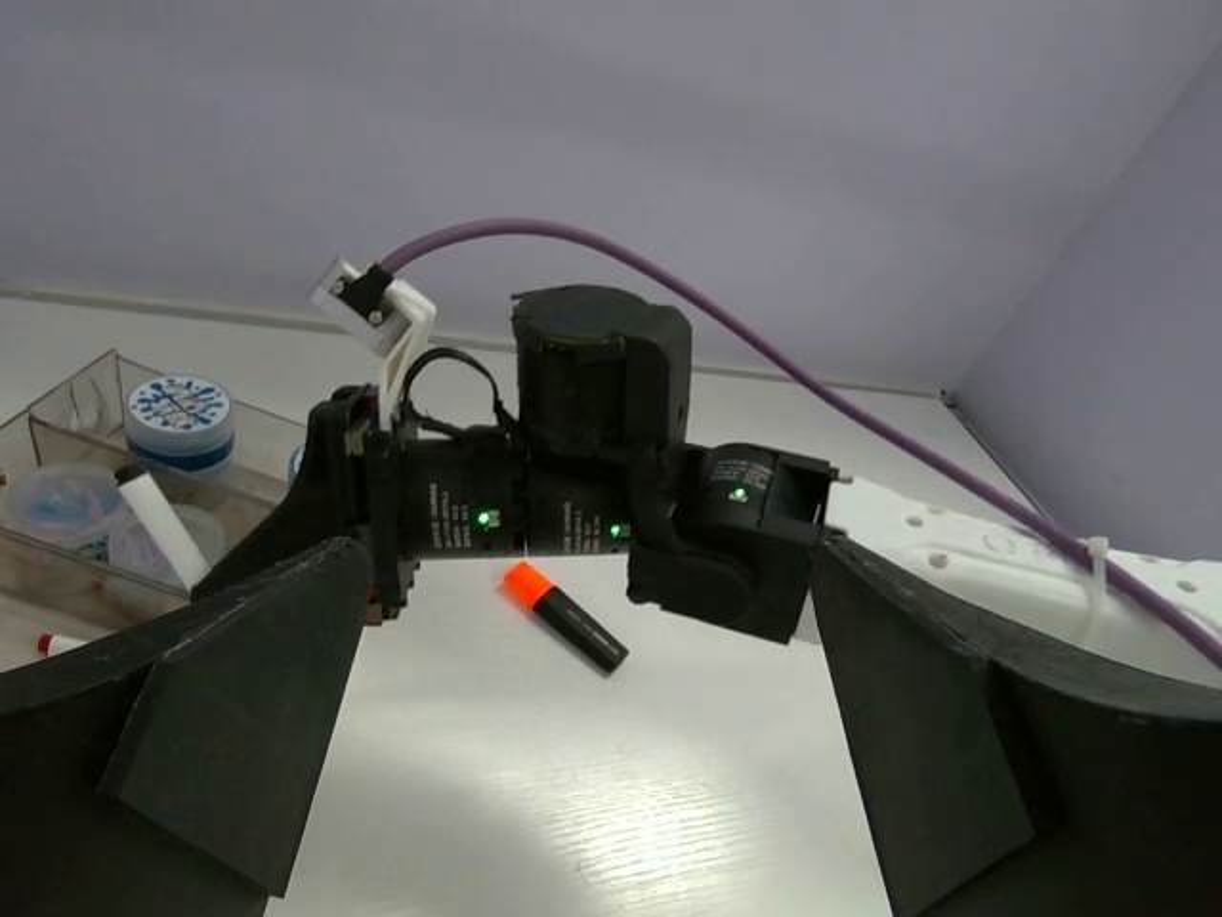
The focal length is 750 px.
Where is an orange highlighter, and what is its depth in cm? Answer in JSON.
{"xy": [527, 583], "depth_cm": 54.8}
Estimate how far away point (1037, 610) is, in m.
0.29
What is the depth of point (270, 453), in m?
0.54
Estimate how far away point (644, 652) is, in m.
0.55
